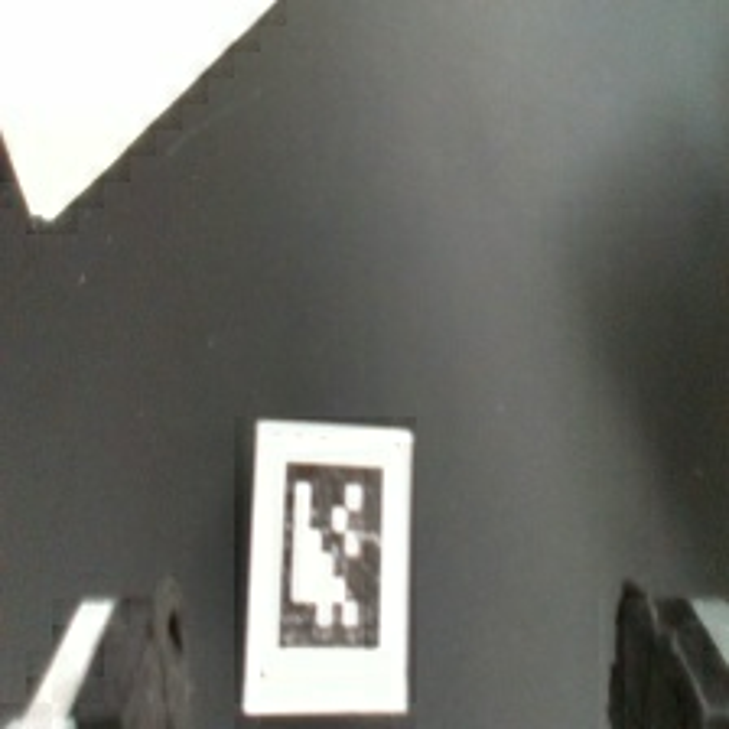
Prompt: Would the spot at pixel <421, 408> be more than 0.3 m from the camera in this shot? Answer yes or no.
Response: No

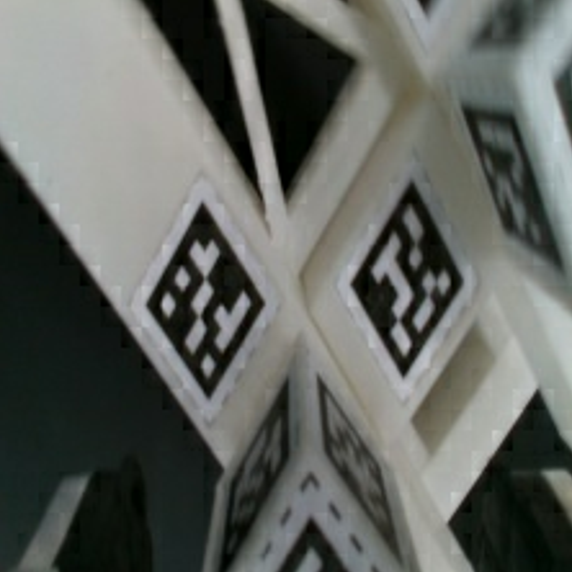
Prompt: Would the spot at pixel <300, 529> be more than 0.027 m from the camera in this shot? Answer yes or no.
Response: Yes

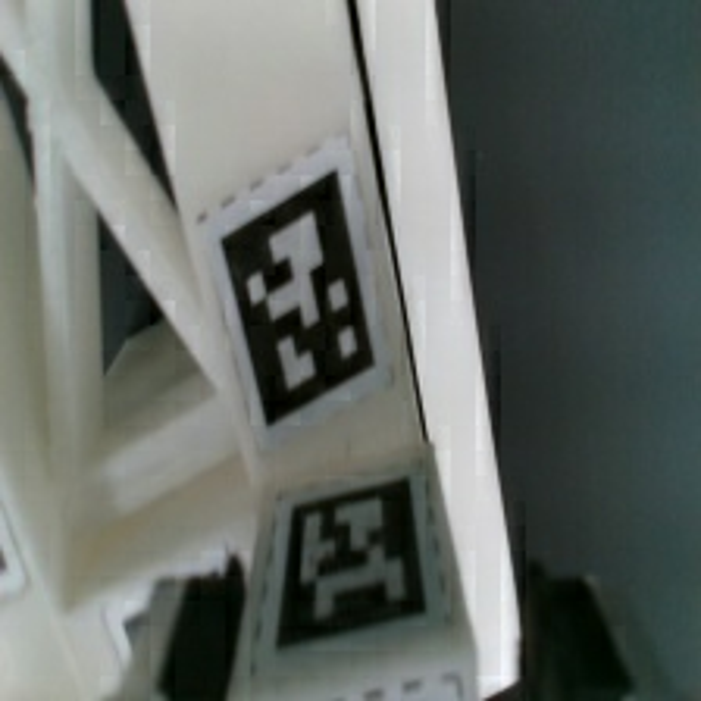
Prompt: Would the spot at pixel <596, 373> be more than 0.3 m from the camera in this shot? Answer yes or no.
Response: No

